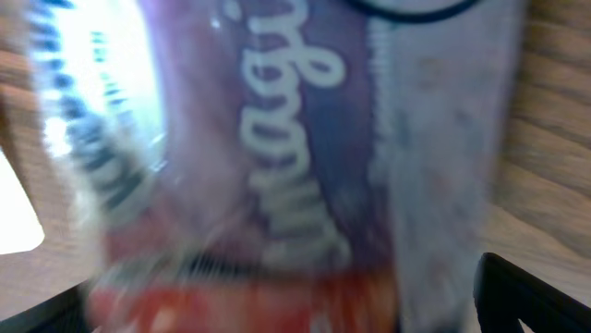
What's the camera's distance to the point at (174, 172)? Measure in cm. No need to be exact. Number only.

10

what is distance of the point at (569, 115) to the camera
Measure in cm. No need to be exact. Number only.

10

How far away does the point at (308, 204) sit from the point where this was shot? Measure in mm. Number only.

109

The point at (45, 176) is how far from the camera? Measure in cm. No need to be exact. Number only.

11

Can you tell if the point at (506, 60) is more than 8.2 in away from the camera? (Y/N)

N

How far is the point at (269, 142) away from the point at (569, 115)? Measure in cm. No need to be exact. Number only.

10

